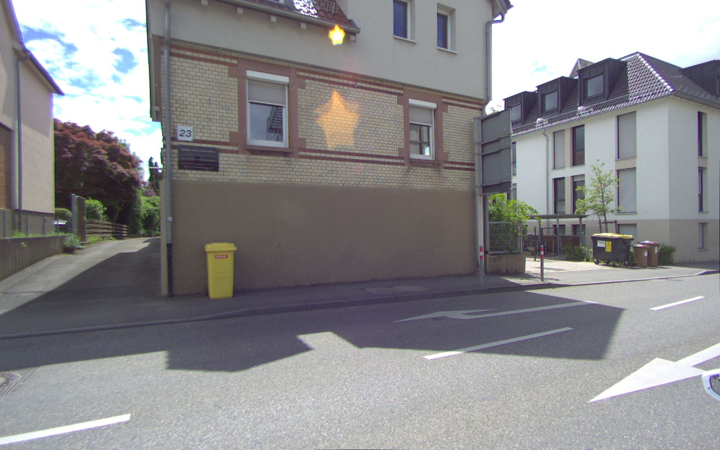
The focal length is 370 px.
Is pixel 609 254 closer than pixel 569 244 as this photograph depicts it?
Yes

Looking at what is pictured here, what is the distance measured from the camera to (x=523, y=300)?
24.8 feet

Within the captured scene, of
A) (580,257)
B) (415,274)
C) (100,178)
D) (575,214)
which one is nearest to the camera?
(415,274)

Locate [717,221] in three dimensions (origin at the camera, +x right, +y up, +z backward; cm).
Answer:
(2018, 36, -2099)

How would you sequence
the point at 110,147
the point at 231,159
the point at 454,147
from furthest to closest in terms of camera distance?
the point at 110,147 → the point at 454,147 → the point at 231,159

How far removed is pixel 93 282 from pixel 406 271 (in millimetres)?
7481

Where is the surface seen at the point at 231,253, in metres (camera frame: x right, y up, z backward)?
(-2.89, -0.54, -8.11)

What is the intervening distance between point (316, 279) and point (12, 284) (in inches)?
252

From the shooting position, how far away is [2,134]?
506 inches

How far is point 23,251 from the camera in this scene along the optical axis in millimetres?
9897

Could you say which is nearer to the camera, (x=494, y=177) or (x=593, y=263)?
(x=494, y=177)

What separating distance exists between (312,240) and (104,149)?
986 inches

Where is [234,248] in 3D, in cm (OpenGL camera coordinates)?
(-284, -44, -814)

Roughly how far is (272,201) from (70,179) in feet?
76.3

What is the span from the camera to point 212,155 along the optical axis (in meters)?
7.91

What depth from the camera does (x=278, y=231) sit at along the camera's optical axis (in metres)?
8.62

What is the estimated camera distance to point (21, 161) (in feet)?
46.6

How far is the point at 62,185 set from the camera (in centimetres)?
2366

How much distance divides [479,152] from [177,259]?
8.73m

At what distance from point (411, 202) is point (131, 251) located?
29.8 ft

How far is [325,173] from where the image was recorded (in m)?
9.21

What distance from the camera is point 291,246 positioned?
8.75m

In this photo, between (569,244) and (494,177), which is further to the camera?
(569,244)
